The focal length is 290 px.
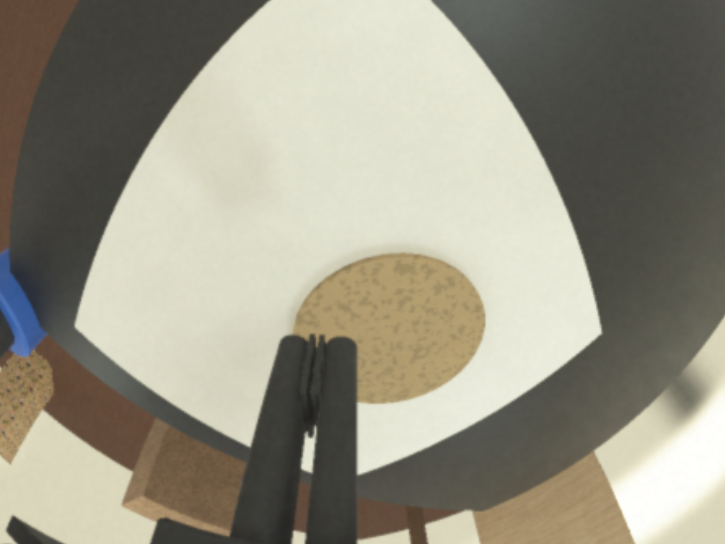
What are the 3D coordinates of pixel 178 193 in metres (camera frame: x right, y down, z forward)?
(-0.076, -0.032, 0.102)

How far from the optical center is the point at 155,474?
63.7 cm

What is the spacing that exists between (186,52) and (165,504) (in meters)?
1.133

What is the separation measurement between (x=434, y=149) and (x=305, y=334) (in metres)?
0.099

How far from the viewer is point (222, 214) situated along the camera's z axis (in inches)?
4.26

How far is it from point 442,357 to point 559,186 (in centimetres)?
10.6

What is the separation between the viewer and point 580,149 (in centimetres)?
10.4

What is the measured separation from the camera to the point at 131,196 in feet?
0.324

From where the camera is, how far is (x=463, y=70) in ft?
0.286

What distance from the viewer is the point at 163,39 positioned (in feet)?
0.232

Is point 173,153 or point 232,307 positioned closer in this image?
point 173,153

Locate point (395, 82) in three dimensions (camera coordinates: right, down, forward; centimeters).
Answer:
(1.2, -6.7, 8.9)

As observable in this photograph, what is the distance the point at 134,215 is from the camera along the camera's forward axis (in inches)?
4.07

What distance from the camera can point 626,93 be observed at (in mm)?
88

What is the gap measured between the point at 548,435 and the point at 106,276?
1.339 ft

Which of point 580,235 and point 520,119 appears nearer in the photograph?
point 520,119

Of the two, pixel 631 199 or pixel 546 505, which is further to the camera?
pixel 546 505

